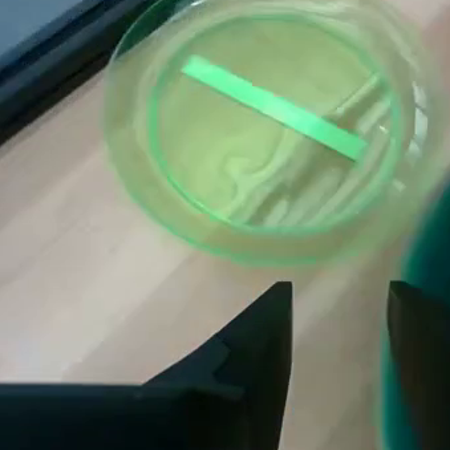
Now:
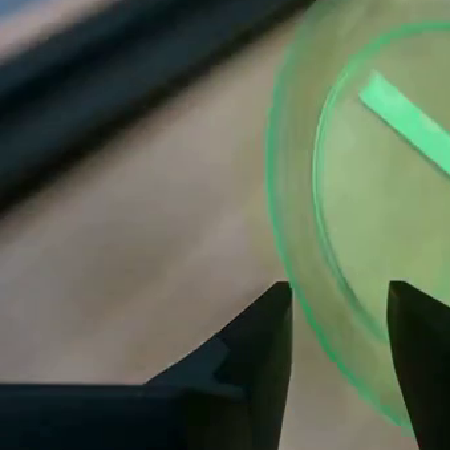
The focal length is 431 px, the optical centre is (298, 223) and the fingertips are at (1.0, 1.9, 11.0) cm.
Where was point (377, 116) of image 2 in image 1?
[197, 80]
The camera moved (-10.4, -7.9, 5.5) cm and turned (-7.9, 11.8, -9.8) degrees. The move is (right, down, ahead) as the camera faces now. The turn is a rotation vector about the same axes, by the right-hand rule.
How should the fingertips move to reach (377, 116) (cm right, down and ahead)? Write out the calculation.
In image 1: (197, 80)
Lens distortion: small
Without the rotation = (197, 80) rotated by (7.9, -11.8, 9.8) degrees = (123, -28)
Disparity in x = 123 - 377 = -254 px
Pixels from centre = 123 - 298 = -175 px
Depth = (focal length * move right - pixels from centre * move ahead) / disparity = (431 * (-10.4) - (-175) * 5.5) / (-254) = (-4482.4 - (-962.5)) / (-254) = -3519.9 / (-254) = 13.9 cm
Right of the camera = (x - centre x) * depth / focal length = (377 - 298) * 13.9 / 431 = 2.5 cm
Down from the camera = (y - centre y) * depth / focal length = (116 - 223) * 13.9 / 431 = -3.5 cm
From the fingertips = (right, down, depth) - fingertips = (2.5, -3.5, 13.9) - (1.0, 1.9, 11.0) = (1.5, -5.4, 2.9) cm
Between the fingers? no
